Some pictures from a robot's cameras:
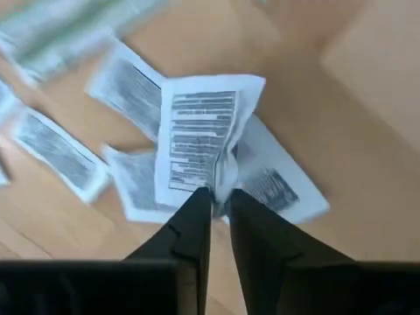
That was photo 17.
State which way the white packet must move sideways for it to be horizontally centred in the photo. right
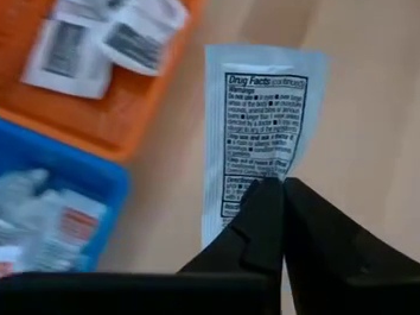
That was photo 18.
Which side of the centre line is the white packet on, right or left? left
